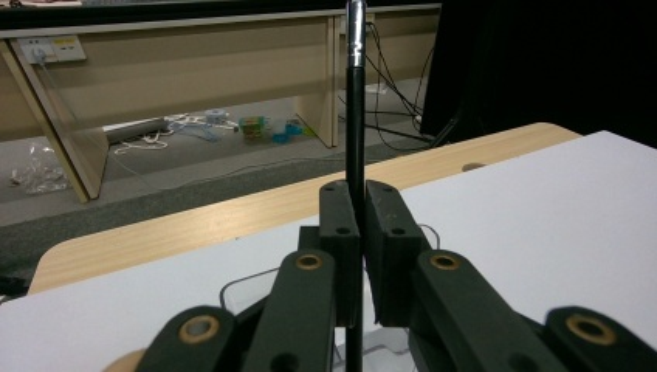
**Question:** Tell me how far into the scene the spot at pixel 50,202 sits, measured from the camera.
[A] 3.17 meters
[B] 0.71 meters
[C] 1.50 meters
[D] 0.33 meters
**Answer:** C

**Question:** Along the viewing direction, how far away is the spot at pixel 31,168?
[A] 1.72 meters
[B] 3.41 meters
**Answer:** A

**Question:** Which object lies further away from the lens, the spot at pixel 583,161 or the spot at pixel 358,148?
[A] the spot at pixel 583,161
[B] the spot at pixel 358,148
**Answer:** A

